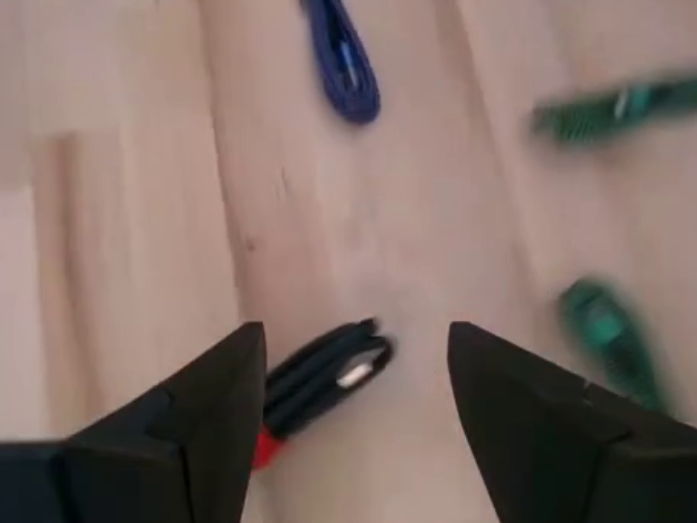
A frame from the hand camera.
Q1. Estimate the distance between the camera and pixel (586, 165).
1. 25.3 cm 2. 38.0 cm
A1. 1

Q2. Distance of pixel (508, 369) from the lens?
1. 5.4 cm 2. 12.8 cm 3. 8.3 cm
A2. 3

Q3. Camera distance of pixel (650, 308)?
1. 24.0 cm 2. 15.8 cm
A3. 1

Q4. Looking at this photo, what's the depth of pixel (152, 251)?
1. 23.1 cm 2. 11.4 cm 3. 5.6 cm 4. 46.7 cm
A4. 1

Q5. What distance is pixel (19, 320) from the camera at?
1. 15.1 cm 2. 22.0 cm
A5. 2

Q6. So how far away from us is pixel (280, 155) in this picture?
1. 11.8 cm 2. 24.5 cm
A6. 2

